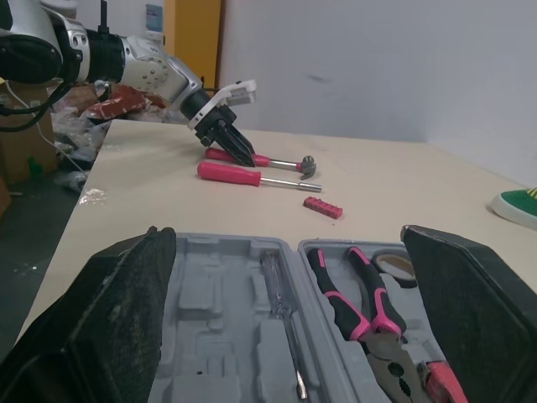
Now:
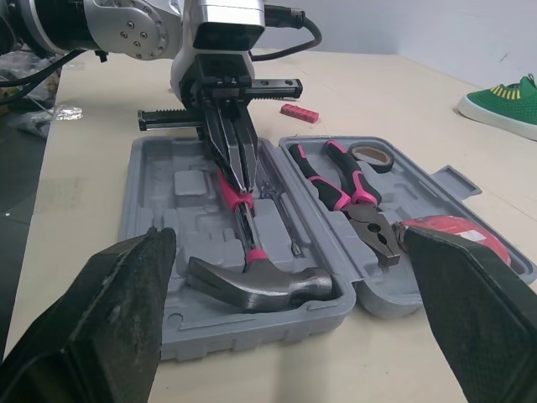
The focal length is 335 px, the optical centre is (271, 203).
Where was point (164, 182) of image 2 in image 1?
[171, 286]
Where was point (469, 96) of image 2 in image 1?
[503, 195]
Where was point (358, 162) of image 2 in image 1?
[382, 275]
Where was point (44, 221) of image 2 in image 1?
hidden
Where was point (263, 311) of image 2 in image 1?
out of view
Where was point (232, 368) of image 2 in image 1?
out of view
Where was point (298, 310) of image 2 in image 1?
out of view
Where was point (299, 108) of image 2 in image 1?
[322, 202]
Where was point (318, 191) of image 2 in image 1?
[334, 312]
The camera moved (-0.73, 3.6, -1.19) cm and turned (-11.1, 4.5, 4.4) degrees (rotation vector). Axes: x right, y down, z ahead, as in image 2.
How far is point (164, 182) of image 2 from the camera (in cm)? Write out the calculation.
In image 1: (171, 286)
Lens distortion: small
Corrected for the turn = (171, 286) rotated by (11.1, -4.5, -4.4) degrees = (149, 229)
Shift in y = 229 - 182 = 47 px
Pixels from centre = 229 - 203 = 26 px
Depth = (focal length * move down - pixels from centre * move ahead) / shift = (335 * 3.6 - 26 * (-1.19)) / 47 = (1206 - (-30.94)) / 47 = 1236.94 / 47 = 26.3 cm
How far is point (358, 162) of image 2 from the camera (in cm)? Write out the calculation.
In image 1: (382, 275)
Lens distortion: small
Corrected for the turn = (382, 275) rotated by (11.1, -4.5, -4.4) degrees = (354, 201)
Shift in y = 201 - 162 = 39 px
Pixels from centre = 201 - 203 = -2 px
Depth = (focal length * move down - pixels from centre * move ahead) / shift = (335 * 3.6 - (-2) * (-1.19)) / 39 = (1206 - 2.38) / 39 = 1203.62 / 39 = 30.9 cm
